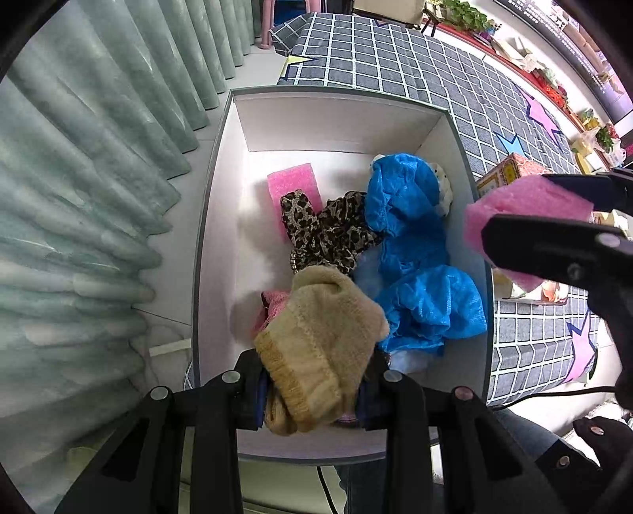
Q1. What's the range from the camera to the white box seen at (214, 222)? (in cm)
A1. 15.9 centimeters

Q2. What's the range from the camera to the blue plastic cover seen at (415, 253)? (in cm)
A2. 18.9 centimeters

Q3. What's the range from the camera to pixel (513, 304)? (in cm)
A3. 24.5 centimeters

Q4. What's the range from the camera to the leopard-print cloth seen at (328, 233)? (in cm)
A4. 19.8 centimeters

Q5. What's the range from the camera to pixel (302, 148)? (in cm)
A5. 25.1 centimeters

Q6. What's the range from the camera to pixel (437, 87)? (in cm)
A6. 29.3 centimeters

